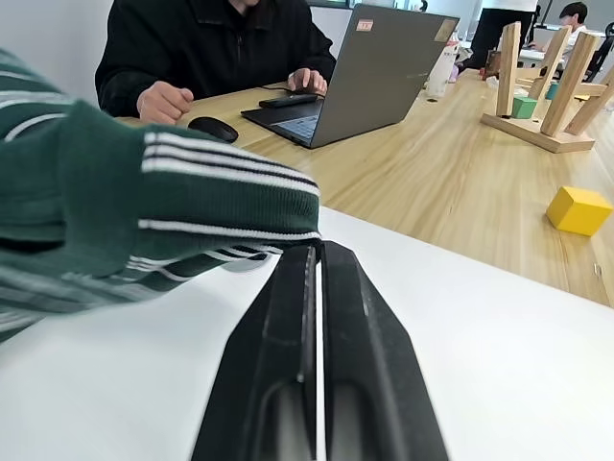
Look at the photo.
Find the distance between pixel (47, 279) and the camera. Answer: 11.2 centimetres
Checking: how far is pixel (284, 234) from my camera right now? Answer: 9.8 centimetres
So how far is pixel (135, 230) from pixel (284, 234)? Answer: 4.5 centimetres
